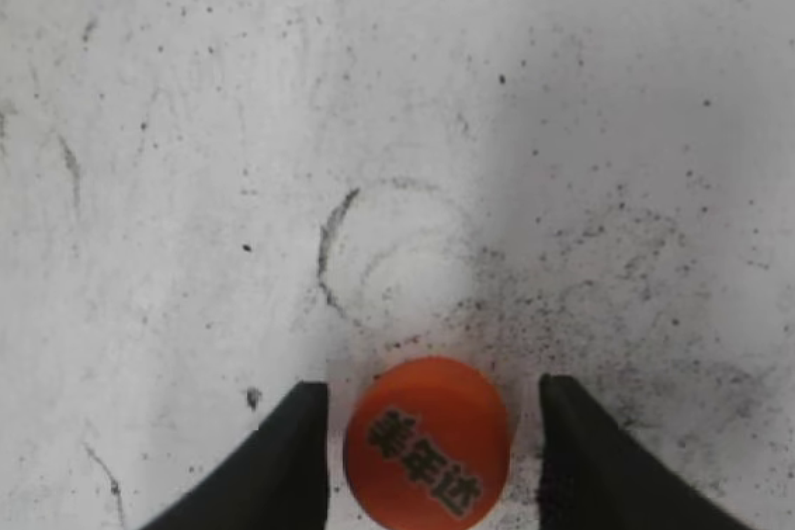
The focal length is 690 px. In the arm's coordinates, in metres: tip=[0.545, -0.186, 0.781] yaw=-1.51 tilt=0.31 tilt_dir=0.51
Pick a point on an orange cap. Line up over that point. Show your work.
Orange cap: pixel (426, 449)
Spot straight below the gripper: (434, 436)
Offset right in the picture ≈ -0.001 m
Offset up in the picture ≈ 0.000 m
Picture right, in the arm's axes = (cos(yaw), sin(yaw)) = (cos(-1.51), sin(-1.51)) = (0.061, -0.998)
Picture up, in the arm's axes = (-sin(yaw), cos(yaw)) = (0.998, 0.061)
Move = offset right × picture right + offset up × picture up = -0.001 × (0.061, -0.998) + 0.000 × (0.998, 0.061) = (0.000, 0.001) m
New position = tip + move = (0.545, -0.186) + (0.000, 0.001) = (0.545, -0.185) m
Length of the move = √(0.000² + 0.001²) = 0.001 m
Lined up before the move (within 0.02 m)? 0.001 < 0.02, so yes
